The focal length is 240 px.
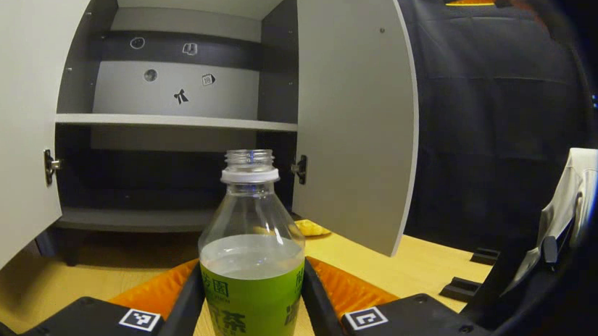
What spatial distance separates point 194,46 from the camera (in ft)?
1.829

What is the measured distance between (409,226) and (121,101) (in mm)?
1501

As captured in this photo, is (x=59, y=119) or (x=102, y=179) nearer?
(x=59, y=119)

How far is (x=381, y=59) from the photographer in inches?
11.21

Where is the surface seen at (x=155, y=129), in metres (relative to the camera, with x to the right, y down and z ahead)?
(-0.377, -0.115, 0.521)

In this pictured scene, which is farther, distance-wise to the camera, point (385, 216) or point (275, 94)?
point (275, 94)

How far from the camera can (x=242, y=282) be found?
3.96 inches

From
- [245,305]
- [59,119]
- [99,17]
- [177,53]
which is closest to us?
[245,305]

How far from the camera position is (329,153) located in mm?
397

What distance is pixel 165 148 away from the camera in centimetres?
54.4

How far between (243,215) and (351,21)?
15.09 inches

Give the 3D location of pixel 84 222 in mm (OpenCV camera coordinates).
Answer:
(-342, 116, 250)

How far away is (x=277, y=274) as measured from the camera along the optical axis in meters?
0.107

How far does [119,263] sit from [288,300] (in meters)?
0.450

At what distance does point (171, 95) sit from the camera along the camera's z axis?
21.64 inches

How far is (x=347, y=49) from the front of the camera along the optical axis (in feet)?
1.100

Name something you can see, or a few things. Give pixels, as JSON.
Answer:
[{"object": "cabinet doors", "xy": [6, 105]}]

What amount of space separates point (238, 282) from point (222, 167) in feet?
1.909
